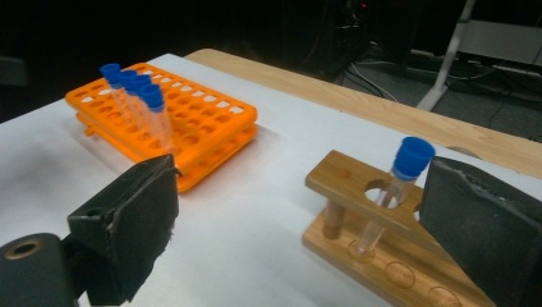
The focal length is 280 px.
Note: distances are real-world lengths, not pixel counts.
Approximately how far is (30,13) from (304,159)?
110.7 cm

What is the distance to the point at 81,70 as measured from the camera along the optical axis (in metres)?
1.075

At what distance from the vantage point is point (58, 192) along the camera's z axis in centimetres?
29.9

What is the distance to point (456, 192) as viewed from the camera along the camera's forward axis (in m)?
0.075

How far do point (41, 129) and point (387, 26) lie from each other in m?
1.821

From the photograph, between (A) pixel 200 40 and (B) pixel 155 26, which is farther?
(A) pixel 200 40

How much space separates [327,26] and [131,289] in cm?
161.3

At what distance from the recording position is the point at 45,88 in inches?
39.26

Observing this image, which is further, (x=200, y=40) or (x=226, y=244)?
(x=200, y=40)

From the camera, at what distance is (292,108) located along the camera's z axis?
39.6cm

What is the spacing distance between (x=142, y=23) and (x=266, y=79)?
3.244 feet

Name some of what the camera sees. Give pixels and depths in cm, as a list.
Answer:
- orange rack [192, 122]: 30.7 cm
- blue-capped tube [403, 175]: 14.2 cm
- wooden rack [358, 192]: 16.8 cm

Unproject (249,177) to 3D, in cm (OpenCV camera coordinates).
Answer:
(-2.2, 2.6, 30.1)

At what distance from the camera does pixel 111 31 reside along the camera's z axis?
111.5cm

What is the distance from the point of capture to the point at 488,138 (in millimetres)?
352

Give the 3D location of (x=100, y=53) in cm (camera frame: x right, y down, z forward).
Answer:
(-68.2, -40.0, 110.7)

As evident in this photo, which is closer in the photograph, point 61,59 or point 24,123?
point 24,123

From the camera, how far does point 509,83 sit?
157.4 centimetres
